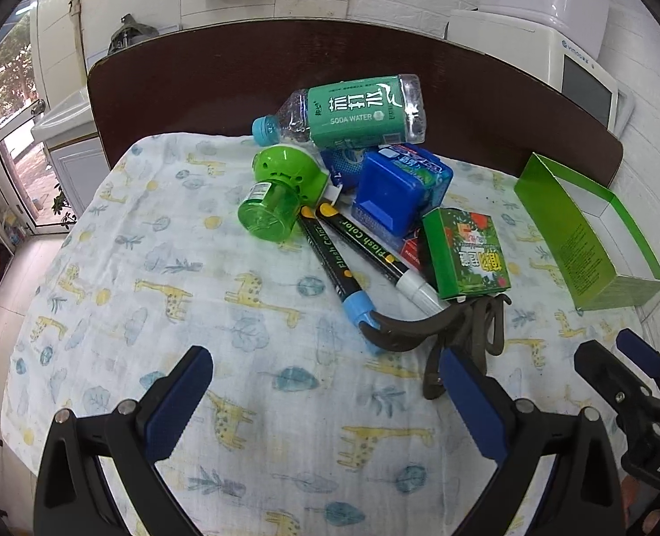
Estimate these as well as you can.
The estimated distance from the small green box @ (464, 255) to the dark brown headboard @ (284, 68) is 25.7 centimetres.
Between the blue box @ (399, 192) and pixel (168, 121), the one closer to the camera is the blue box @ (399, 192).
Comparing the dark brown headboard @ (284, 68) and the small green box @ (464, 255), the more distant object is the dark brown headboard.
